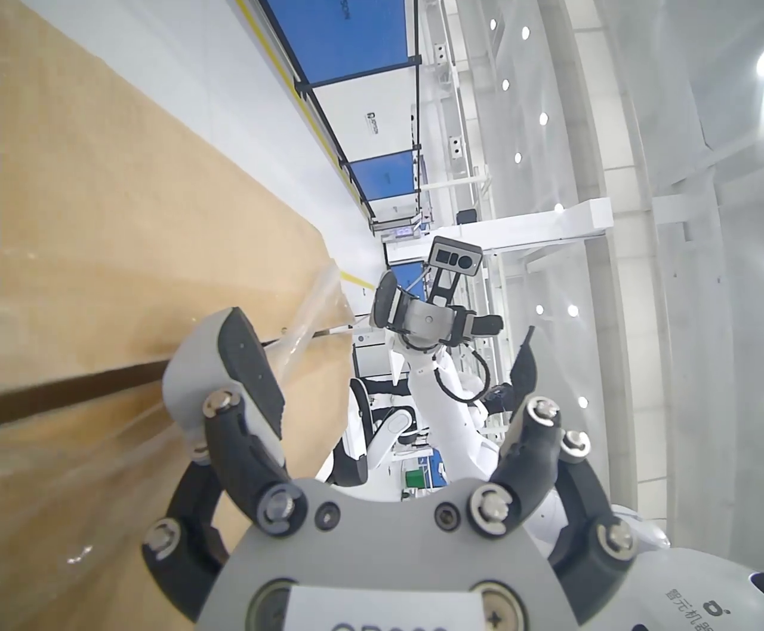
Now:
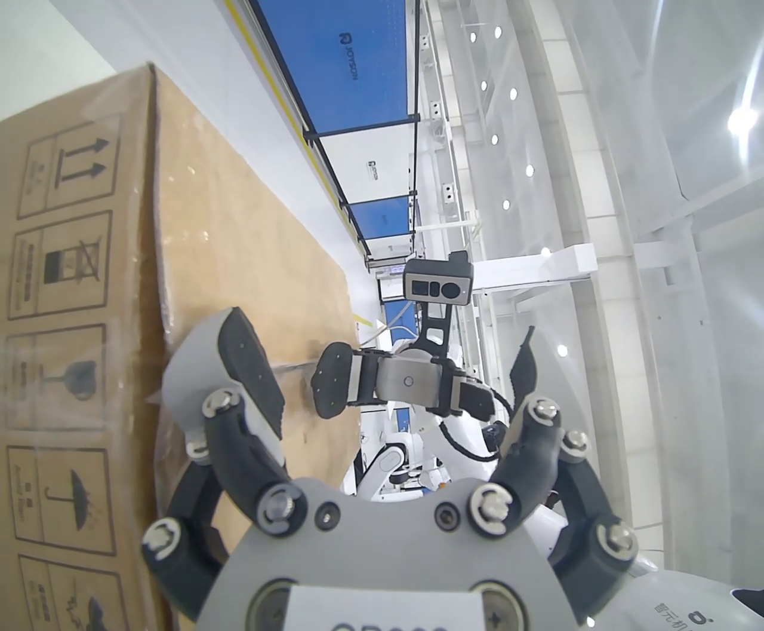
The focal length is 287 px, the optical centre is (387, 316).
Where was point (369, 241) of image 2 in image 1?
[372, 203]
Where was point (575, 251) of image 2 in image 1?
[590, 207]
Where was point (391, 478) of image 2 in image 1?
[400, 439]
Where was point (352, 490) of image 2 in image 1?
[362, 449]
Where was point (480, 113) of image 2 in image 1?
[489, 56]
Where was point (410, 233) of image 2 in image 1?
[416, 192]
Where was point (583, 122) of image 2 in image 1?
[601, 64]
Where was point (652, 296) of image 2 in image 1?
[669, 253]
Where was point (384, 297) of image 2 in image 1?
[391, 261]
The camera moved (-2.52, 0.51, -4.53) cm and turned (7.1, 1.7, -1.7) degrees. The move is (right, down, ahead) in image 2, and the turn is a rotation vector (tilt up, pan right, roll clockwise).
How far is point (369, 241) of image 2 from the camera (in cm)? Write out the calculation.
Match in image 1: (372, 203)
Lens distortion: small
Without the rotation = (372, 203) rotated by (-7.1, -1.7, 1.7) degrees = (367, 242)
Shift in x = 367 - 369 = -2 px, too small to triangulate
Depth by eye ≈ 512.0 cm
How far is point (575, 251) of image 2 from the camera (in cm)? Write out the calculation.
Match in image 1: (590, 207)
Lens distortion: small
Without the rotation = (590, 207) rotated by (-7.1, -1.7, 1.7) degrees = (573, 253)
Shift in x = 573 - 575 = -2 px, too small to triangulate
Depth by eye ≈ 558.9 cm
